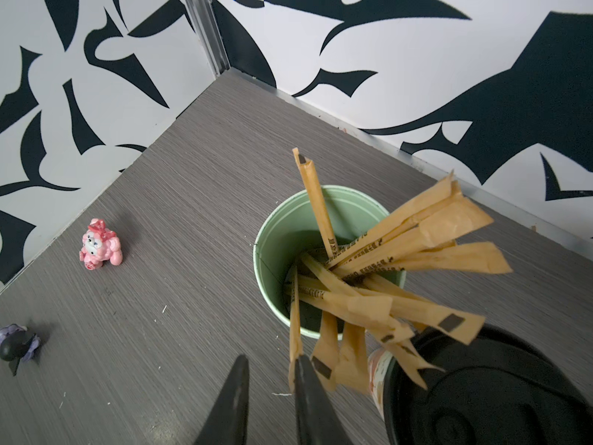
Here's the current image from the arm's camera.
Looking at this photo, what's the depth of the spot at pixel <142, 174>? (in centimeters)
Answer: The camera is 42.3 cm from the spot at pixel <142, 174>.
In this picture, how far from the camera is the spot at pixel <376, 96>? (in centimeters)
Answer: Close to 37.7 cm.
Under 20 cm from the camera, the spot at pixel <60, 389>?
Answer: no
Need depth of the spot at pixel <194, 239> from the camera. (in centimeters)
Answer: Estimated at 36.5 cm.
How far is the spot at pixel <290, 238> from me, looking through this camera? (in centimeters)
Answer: About 22.6 cm.
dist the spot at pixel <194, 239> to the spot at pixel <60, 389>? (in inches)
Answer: It comes to 9.8 in.
